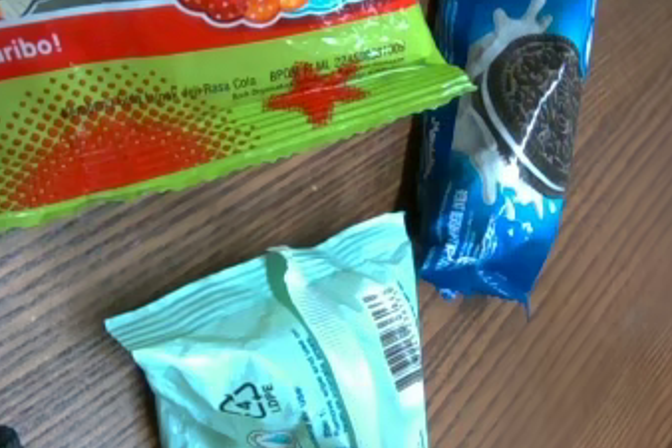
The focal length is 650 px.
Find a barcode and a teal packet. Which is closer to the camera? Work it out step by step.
Barcode: pixel (384, 303), depth ≈ 15.8 cm
Teal packet: pixel (279, 351), depth ≈ 13.1 cm
Comparison: 13.1 < 15.8
Closer to the camera: teal packet
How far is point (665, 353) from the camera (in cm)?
33.1
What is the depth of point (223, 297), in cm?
13.6
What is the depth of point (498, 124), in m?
0.186
